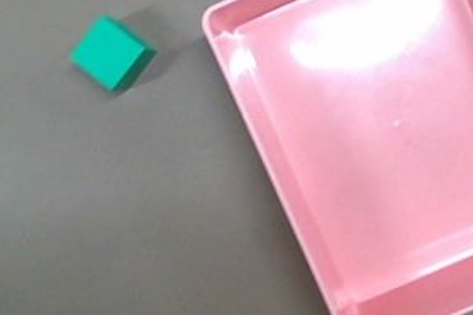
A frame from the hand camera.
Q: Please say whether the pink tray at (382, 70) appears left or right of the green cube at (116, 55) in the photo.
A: right
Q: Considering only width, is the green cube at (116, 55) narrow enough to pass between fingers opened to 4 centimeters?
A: no
